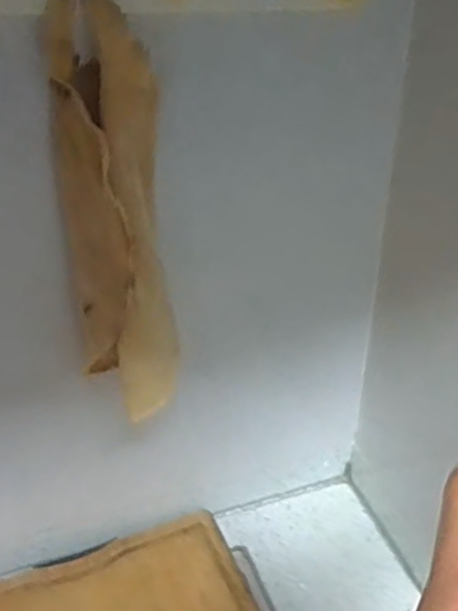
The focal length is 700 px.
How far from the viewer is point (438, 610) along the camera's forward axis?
0.311 metres

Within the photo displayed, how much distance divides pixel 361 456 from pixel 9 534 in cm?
42.0

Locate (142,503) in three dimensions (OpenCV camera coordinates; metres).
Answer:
(-0.098, 0.224, 0.772)

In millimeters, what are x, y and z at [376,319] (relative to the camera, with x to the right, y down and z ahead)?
(150, 16, 720)

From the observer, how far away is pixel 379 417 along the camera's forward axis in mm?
818

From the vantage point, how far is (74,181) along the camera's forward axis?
1.675 feet

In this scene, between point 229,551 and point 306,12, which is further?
point 229,551

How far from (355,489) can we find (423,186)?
1.336 ft

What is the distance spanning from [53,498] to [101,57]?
0.478 m

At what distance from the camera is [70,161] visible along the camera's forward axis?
0.505 m

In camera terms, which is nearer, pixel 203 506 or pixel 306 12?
pixel 306 12

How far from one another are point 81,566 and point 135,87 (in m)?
0.505

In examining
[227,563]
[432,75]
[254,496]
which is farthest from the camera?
[254,496]

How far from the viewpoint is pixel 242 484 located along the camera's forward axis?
0.810m

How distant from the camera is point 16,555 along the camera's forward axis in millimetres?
746

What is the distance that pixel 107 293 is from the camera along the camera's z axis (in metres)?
0.518

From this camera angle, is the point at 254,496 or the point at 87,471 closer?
the point at 87,471

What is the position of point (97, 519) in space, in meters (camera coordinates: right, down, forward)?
(-0.146, 0.239, 0.760)

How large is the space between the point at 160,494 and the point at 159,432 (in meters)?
0.078

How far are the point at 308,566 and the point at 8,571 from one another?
330mm

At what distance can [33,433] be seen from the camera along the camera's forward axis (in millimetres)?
721

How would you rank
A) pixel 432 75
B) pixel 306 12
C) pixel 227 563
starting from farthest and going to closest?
pixel 227 563, pixel 432 75, pixel 306 12

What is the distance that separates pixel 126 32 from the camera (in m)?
0.464
